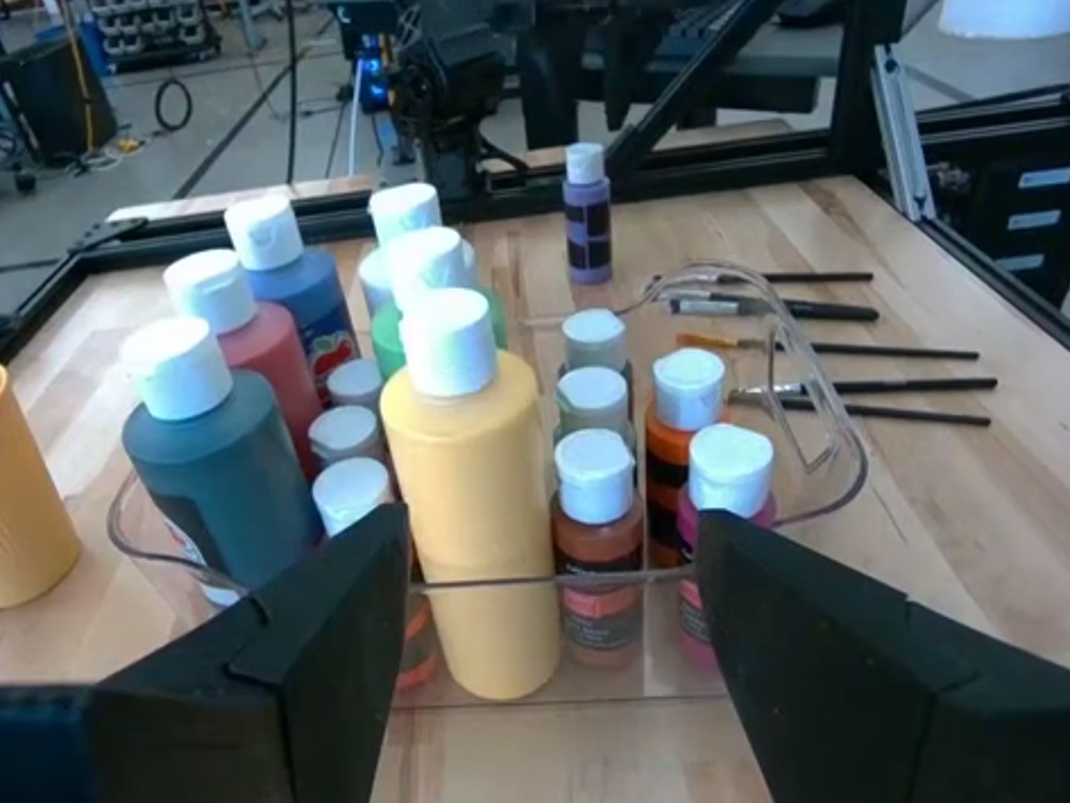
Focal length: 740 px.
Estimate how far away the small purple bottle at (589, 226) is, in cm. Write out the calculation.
True size ≈ 10.0 cm
Opposite edges: (583, 143), (593, 281)
Size in the image = sqrt((593 - 583)^2 + (281 - 143)^2) = 138 px
Depth = focal length * true size / size in the image = 740 * 10.0 / 138 = 53.6 cm
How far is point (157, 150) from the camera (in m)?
3.911
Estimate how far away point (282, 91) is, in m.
4.350
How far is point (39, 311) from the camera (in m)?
0.628
